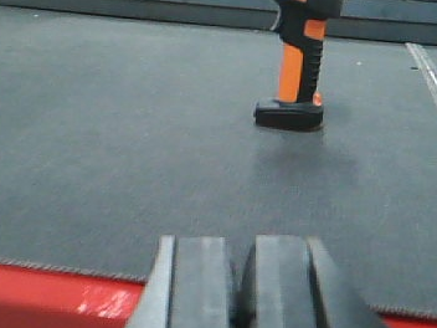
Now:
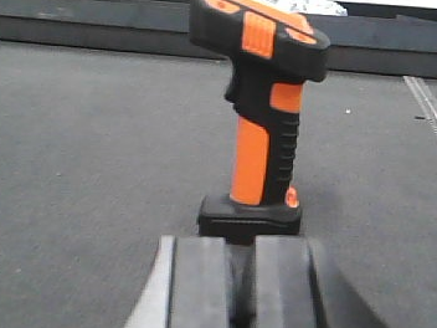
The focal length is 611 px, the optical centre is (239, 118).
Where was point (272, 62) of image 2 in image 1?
[306, 4]
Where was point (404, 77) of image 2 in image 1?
[406, 43]
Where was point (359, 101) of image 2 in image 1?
[368, 57]
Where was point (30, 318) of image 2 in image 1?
[159, 154]
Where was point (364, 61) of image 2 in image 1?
[374, 30]
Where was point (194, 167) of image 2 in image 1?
[246, 92]
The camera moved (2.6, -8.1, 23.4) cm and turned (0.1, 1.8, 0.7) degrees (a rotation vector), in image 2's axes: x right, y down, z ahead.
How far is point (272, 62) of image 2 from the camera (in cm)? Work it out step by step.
In image 1: (306, 4)
Lens distortion: small
With the camera's turn undone = (306, 4) rotated by (-0.1, -1.8, -0.7) degrees = (285, 5)
Shift in y = 5 - 62 = -57 px
Pixels from centre = 5 - 118 = -113 px
Depth = (focal length * move down - pixels from centre * move ahead) / shift = (611 * (-8.1) - (-113) * 23.4) / (-57) = (-4949.1 - (-2644.2)) / (-57) = -2304.9 / (-57) = 40.4 cm
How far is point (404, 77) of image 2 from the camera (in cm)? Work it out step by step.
In image 1: (406, 43)
Lens distortion: small
With the camera's turn undone = (406, 43) rotated by (-0.1, -1.8, -0.7) degrees = (385, 43)
Shift in y = 43 - 77 = -34 px
Pixels from centre = 43 - 118 = -75 px
Depth = (focal length * move down - pixels from centre * move ahead) / shift = (611 * (-8.1) - (-75) * 23.4) / (-34) = (-4949.1 - (-1755)) / (-34) = -3194.1 / (-34) = 93.9 cm
